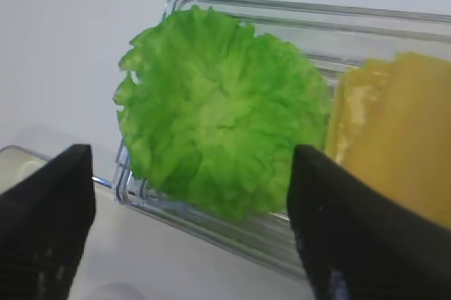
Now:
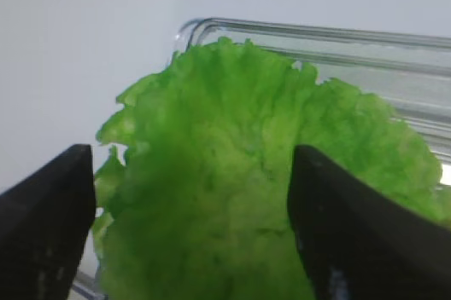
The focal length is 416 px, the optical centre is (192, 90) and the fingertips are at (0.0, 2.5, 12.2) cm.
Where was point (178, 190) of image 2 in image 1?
[168, 97]
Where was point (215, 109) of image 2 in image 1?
[190, 51]
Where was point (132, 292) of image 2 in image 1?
[142, 153]
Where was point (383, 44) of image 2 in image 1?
[296, 10]
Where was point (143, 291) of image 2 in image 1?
[149, 151]
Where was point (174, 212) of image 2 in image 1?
[166, 110]
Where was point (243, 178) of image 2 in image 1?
[209, 95]
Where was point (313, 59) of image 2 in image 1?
[252, 20]
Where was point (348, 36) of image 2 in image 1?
[274, 5]
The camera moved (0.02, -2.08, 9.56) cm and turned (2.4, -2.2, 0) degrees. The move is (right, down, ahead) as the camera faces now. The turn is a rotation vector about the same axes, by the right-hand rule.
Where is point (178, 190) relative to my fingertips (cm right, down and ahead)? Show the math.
In image 1: (168, 97)
Lens distortion: small
Corrected for the turn = (168, 97) rotated by (-2.4, 2.2, 0) degrees = (184, 114)
Disparity in y = 114 - 190 = -76 px
Pixels from centre = 114 - 90 = 24 px
Depth = (focal length · move down - pixels from centre · move ahead) / disparity = (416 · (-2.08) - 24 · 9.56) / (-76) = (-865.28 - 229.44) / (-76) = -1094.72 / (-76) = 14.4 cm
Right of the camera = (x - centre x) · depth / focal length = (178 - 192) · 14.4 / 416 = -0.5 cm
Down from the camera = (y - centre y) · depth / focal length = (190 - 90) · 14.4 / 416 = 3.5 cm
Offset = (right, down, depth) - fingertips = (-0.5, 3.5, 14.4) - (0.0, 2.5, 12.2) = (-0.5, 1.0, 2.2) cm
If I closed now, would that point be between the fingertips? no
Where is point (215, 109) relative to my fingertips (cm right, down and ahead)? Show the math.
In image 1: (190, 51)
Lens distortion: small
Corrected for the turn = (190, 51) rotated by (-2.4, 2.2, 0) degrees = (206, 69)
Disparity in y = 69 - 109 = -40 px
Pixels from centre = 69 - 90 = -21 px
Depth = (focal length · move down - pixels from centre · move ahead) / disparity = (416 · (-2.08) - (-21) · 9.56) / (-40) = (-865.28 - (-200.76)) / (-40) = -664.52 / (-40) = 16.6 cm
Right of the camera = (x - centre x) · depth / focal length = (215 - 192) · 16.6 / 416 = 0.9 cm
Down from the camera = (y - centre y) · depth / focal length = (109 - 90) · 16.6 / 416 = 0.8 cm
Offset = (right, down, depth) - fingertips = (0.9, 0.8, 16.6) - (0.0, 2.5, 12.2) = (0.9, -1.7, 4.4) cm
If I closed now, would that point be between the fingertips? no
